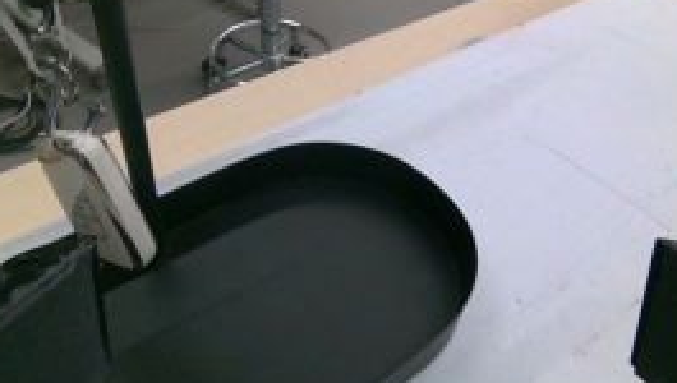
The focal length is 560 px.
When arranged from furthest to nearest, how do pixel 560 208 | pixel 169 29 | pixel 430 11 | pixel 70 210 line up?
pixel 430 11
pixel 169 29
pixel 560 208
pixel 70 210

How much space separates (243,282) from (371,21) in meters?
1.756

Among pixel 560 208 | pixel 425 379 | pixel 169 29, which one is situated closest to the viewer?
pixel 425 379

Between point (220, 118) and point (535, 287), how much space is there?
26.3 cm

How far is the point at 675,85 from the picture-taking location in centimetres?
48.9

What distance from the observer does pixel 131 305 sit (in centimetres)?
28.6

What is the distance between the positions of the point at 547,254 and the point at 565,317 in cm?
4.6

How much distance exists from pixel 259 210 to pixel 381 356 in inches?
4.66

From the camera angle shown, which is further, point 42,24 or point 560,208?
point 560,208

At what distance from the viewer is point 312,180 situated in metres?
0.362

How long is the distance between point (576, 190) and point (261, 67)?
121.0cm

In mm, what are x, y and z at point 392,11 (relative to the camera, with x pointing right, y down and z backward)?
(184, -626, -1995)

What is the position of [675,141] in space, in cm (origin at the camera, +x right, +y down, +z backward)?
(25.5, -3.7, -43.2)

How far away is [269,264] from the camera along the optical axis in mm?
313

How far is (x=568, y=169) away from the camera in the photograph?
1.308 ft

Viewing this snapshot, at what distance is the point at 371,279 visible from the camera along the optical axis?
31.2cm

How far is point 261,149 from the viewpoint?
392 millimetres

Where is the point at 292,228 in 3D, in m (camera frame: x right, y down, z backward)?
(-0.028, 0.023, -0.333)

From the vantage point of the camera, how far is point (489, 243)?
13.43 inches

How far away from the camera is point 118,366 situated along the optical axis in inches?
10.27

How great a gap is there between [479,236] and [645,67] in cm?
28.1

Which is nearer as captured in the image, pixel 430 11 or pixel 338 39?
pixel 338 39
